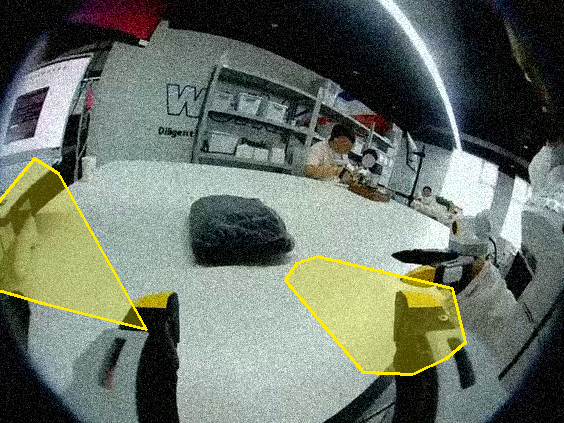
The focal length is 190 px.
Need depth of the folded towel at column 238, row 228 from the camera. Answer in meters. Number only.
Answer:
0.282
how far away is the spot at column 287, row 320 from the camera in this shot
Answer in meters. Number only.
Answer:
0.205
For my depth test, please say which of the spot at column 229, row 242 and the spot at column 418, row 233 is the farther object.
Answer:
spot at column 418, row 233
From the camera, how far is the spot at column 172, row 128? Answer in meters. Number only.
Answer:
2.167
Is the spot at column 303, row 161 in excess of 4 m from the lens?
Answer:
no
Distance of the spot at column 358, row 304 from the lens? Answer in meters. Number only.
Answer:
0.254
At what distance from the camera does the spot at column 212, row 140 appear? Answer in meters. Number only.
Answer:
2.227
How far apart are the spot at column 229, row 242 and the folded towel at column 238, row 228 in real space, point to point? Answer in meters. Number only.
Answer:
0.025
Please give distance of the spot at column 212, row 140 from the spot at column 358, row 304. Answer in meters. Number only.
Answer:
2.465
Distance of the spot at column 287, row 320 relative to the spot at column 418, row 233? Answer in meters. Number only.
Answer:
0.838
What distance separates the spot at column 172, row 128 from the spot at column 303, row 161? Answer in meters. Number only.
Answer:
1.909
